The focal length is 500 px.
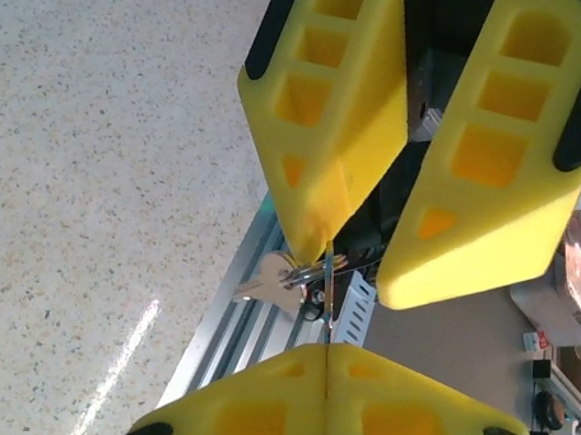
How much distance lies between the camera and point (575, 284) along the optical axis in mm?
770

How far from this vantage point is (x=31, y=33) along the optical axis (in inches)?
13.71

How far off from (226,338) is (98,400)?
0.343 ft

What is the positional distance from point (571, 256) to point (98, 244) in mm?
736

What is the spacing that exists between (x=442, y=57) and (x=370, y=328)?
427mm

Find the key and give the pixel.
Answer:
(329, 304)

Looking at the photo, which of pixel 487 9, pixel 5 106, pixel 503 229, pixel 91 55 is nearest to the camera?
pixel 503 229

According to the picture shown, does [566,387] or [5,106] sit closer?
[5,106]

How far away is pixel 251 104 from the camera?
0.10 metres

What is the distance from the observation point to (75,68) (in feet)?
1.20

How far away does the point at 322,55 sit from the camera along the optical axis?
103 mm

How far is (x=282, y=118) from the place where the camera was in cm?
10.0

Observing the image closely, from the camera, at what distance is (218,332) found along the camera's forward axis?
0.40 metres

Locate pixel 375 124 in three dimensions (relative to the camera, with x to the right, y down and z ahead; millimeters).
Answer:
(20, -22, 112)

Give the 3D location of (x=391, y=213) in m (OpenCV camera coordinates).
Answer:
(0.087, -0.004, 0.419)

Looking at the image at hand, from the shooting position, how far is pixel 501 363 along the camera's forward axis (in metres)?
0.71

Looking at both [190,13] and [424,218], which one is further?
[190,13]

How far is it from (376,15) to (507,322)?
0.75 m
